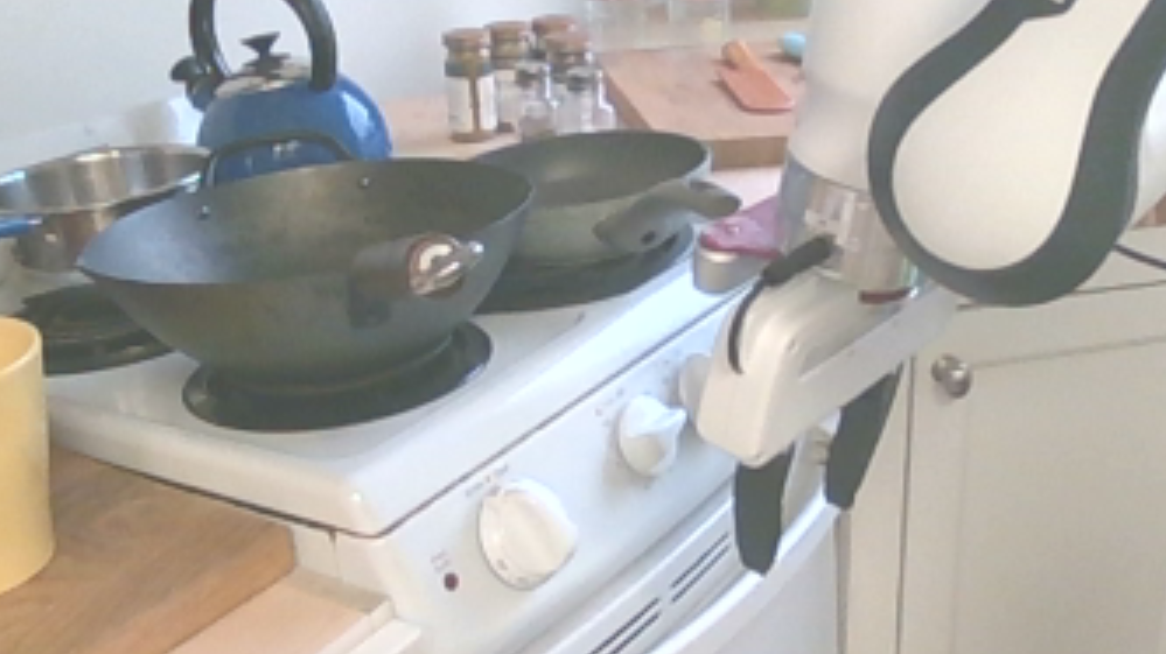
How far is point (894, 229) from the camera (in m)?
0.526
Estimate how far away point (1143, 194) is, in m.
0.512
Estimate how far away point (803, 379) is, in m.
0.644
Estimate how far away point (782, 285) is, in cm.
62.3
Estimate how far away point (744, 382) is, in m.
0.624
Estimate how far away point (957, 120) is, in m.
0.491
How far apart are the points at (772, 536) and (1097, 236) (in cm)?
27.6
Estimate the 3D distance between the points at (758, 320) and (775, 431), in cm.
6.0
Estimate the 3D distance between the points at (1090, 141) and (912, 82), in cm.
7.0
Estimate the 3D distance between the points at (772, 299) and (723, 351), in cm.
3.3
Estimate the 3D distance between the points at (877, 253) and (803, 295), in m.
0.039
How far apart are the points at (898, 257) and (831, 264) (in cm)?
3.0
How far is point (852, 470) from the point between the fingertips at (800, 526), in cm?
4.5
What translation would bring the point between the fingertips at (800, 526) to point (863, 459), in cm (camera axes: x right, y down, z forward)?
3.6, -3.6, 0.7
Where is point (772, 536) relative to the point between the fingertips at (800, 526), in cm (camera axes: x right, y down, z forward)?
-2.1, -0.2, -5.5
